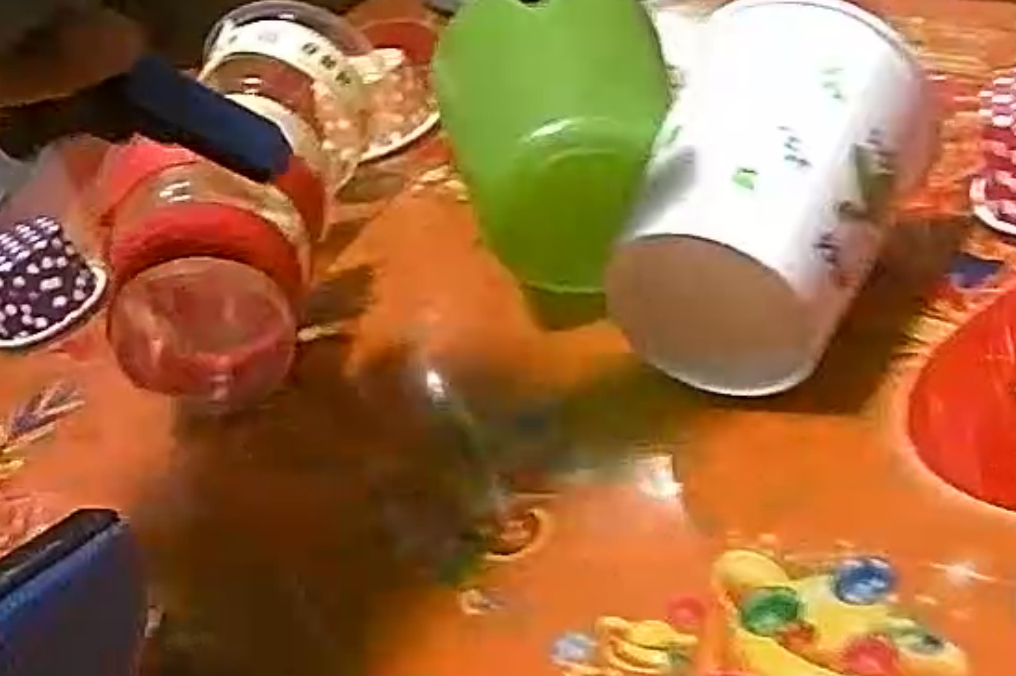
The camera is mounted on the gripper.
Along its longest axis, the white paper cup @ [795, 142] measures 4 inches.
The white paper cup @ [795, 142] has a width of 2 inches.
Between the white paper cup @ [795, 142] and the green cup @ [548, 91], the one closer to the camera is the white paper cup.
